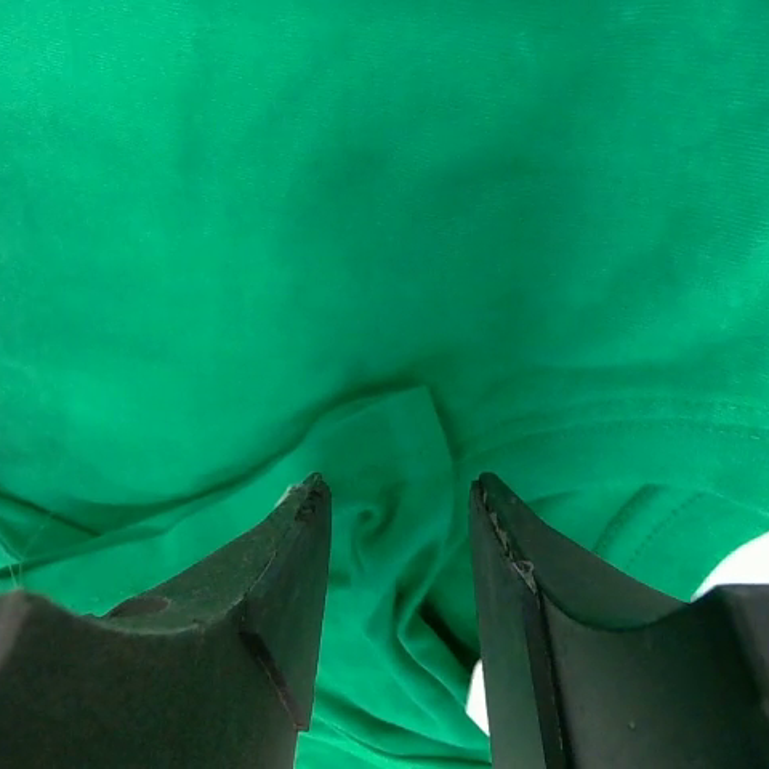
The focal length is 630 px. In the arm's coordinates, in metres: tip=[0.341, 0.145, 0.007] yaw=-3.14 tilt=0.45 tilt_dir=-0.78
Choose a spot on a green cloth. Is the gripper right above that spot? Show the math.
Green cloth: at (215, 252)
Going straight down, the gripper lands at: (412, 455)
Gap right in the image: about -0.051 m
Gap up in the image: about 0.047 m
Image right, in the arm's axes = (cos(yaw), sin(yaw)) = (cos(-3.14), sin(-3.14)) = (-1.000, -0.002)
Image up, in the arm's axes = (-sin(yaw), cos(yaw)) = (0.002, -1.000)
Move = gap right * image right + gap up * image up = -0.051 * (-1.000, -0.002) + 0.047 * (0.002, -1.000) = (0.051, -0.047) m
Target = tip + move = (0.341, 0.145) + (0.051, -0.047) = (0.392, 0.098) m
Distance to move = sqrt(0.051^2 + (-0.047)^2) = 0.069 m
Lined up (within 0.02 m)? 0.069 >= 0.02, so no
